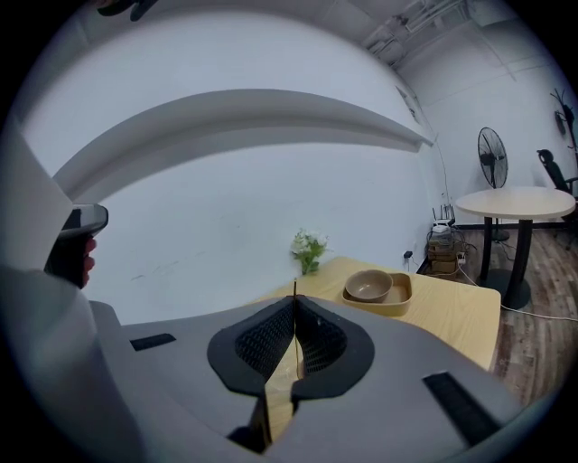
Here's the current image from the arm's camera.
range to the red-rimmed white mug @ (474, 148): Not in the image
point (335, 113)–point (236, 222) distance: 73.5 cm
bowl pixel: (368, 284)
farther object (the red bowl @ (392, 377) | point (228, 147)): Not visible
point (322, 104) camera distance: 48.9 cm
